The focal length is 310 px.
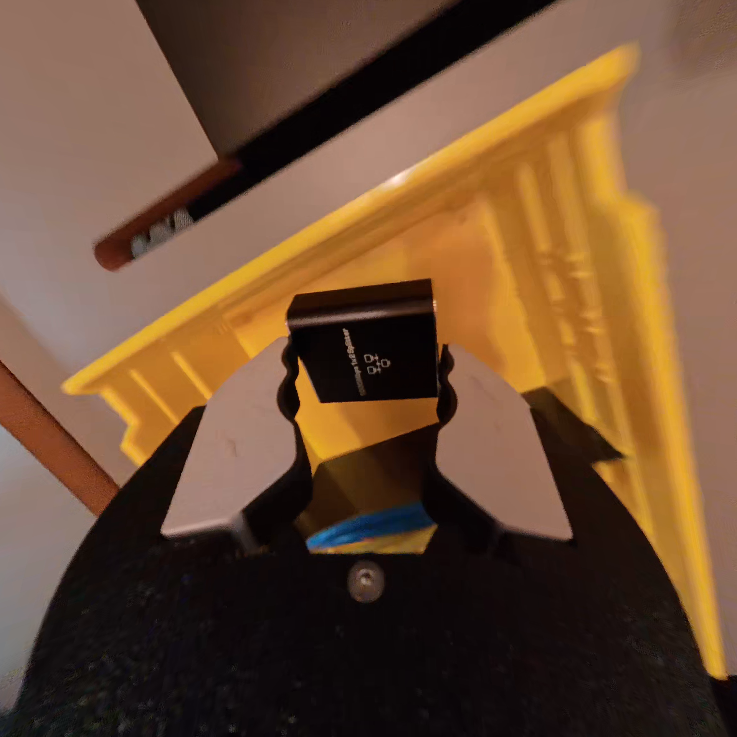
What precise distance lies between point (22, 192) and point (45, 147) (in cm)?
3.7

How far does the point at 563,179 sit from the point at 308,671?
134mm

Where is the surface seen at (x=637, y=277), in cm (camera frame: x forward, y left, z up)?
(8.8, -7.6, 2.6)

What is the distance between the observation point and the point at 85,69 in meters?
0.167

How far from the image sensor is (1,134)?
0.188 meters

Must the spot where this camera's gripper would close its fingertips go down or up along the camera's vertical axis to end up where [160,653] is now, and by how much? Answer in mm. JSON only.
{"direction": "down", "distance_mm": 49}

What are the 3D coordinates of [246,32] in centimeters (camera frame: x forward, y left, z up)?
(15.1, 6.0, 16.4)

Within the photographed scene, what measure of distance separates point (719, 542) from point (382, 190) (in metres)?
0.373

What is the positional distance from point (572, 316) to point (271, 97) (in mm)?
184

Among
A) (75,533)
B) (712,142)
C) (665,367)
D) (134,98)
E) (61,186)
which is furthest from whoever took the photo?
(75,533)

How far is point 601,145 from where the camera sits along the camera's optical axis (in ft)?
0.263

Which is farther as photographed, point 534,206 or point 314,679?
point 534,206

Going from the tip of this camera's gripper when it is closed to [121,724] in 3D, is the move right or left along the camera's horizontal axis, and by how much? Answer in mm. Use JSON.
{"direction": "left", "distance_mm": 29}

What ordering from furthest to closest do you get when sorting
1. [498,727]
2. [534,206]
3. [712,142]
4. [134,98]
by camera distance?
1. [134,98]
2. [712,142]
3. [534,206]
4. [498,727]

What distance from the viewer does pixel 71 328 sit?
0.243 m

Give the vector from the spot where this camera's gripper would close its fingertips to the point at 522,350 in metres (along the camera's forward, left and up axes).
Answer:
(0.058, -0.100, 0.001)

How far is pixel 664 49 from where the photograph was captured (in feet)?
0.444

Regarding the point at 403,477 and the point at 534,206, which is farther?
the point at 403,477

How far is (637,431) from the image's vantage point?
0.126m

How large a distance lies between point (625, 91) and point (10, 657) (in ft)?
3.255

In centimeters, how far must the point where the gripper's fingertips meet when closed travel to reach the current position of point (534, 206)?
8.7

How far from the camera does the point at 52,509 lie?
0.307 meters

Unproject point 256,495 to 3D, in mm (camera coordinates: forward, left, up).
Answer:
(65, 24, -27)

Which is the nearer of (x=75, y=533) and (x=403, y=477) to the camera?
(x=403, y=477)

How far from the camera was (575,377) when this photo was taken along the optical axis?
0.153 metres

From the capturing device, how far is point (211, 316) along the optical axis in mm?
137

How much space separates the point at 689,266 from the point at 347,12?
0.713 feet
